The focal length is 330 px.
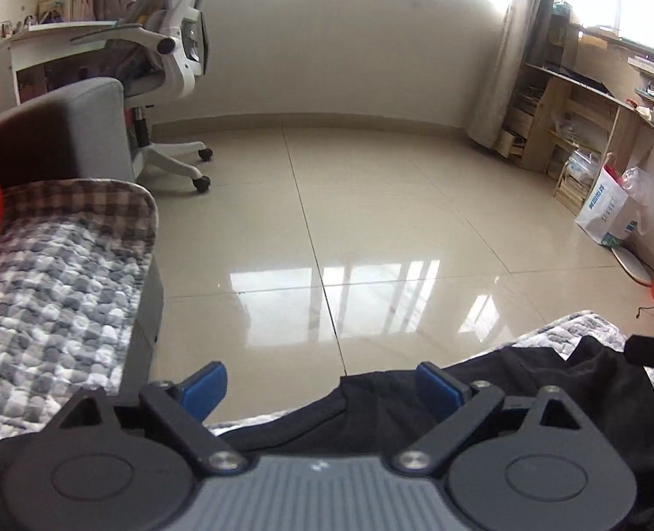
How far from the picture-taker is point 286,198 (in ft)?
3.684

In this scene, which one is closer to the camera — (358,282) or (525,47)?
(358,282)

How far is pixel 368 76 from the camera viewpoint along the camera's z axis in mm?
1671

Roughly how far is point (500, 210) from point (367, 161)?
64.6 cm

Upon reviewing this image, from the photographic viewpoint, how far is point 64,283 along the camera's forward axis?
0.805 feet

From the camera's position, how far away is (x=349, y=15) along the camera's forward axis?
1413mm

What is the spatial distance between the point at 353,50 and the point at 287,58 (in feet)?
1.214

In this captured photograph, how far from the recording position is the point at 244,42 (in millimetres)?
1422

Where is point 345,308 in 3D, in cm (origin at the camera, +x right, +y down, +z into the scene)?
(4.2, 9.9, 74.8)

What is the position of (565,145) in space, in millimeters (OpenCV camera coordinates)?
(1472, -778, 1517)

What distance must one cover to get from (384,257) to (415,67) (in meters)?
1.449

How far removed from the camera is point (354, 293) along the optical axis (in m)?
0.790

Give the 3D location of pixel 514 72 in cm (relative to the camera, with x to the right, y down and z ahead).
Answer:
(115.3, -121.4, 149.7)

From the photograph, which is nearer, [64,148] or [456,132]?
[64,148]

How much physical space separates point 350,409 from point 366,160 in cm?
144.3

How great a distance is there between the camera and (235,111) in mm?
1675

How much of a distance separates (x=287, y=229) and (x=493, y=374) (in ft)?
2.767

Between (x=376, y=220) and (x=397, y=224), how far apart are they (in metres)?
0.071

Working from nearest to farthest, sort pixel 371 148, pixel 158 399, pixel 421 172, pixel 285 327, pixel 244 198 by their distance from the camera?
pixel 158 399
pixel 285 327
pixel 244 198
pixel 421 172
pixel 371 148

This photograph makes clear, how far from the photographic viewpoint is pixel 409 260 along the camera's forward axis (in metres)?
0.916

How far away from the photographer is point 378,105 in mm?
1800

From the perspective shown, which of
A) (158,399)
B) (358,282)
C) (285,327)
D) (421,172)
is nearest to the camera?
(158,399)

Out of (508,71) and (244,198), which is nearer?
(244,198)
